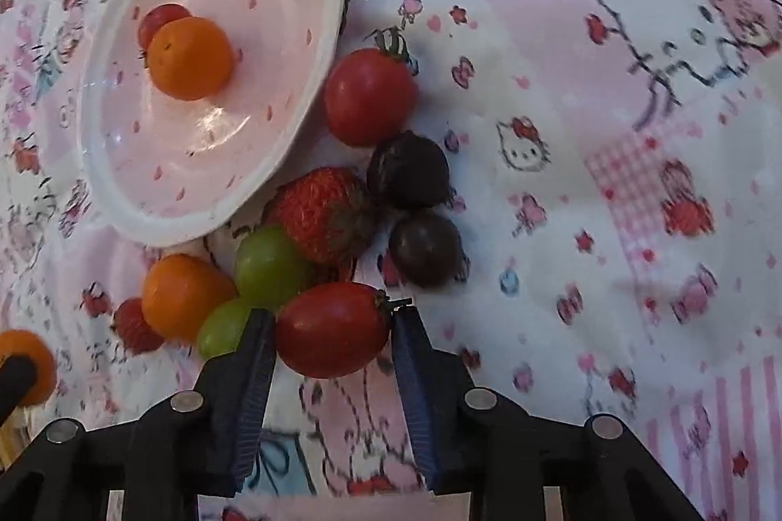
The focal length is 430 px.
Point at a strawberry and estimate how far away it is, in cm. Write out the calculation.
Pixel: (329, 215)
Opposite edges: (294, 181), (364, 249)
Span in the image = sqrt((364 - 294)^2 + (249 - 181)^2) = 98 px
Real span: about 3.4 cm
Distance = focal length * real span / span in the image = 430 * 3.4 / 98 = 14.9 cm
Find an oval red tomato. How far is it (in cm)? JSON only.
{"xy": [163, 14], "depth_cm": 20.2}
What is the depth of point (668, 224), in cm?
9.1
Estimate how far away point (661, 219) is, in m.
0.092
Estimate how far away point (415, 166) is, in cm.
13.4
